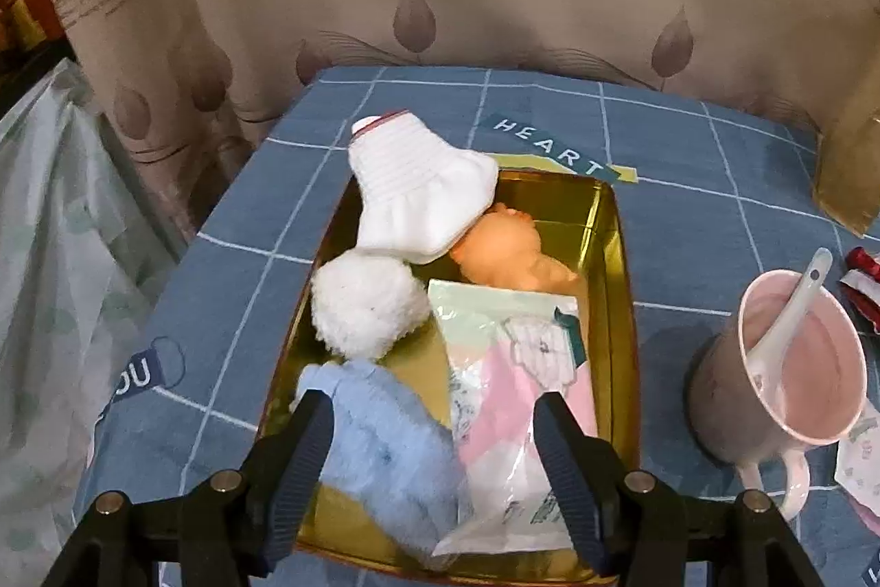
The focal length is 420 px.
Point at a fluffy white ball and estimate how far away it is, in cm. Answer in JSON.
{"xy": [368, 301], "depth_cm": 22.7}
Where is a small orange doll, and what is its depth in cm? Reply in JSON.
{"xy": [498, 252], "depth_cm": 24.0}
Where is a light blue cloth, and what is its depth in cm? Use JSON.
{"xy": [391, 456], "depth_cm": 18.8}
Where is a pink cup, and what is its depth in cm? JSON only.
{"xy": [734, 426], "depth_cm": 15.9}
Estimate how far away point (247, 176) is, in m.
0.350
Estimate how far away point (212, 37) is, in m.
0.381
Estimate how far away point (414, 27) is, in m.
0.409
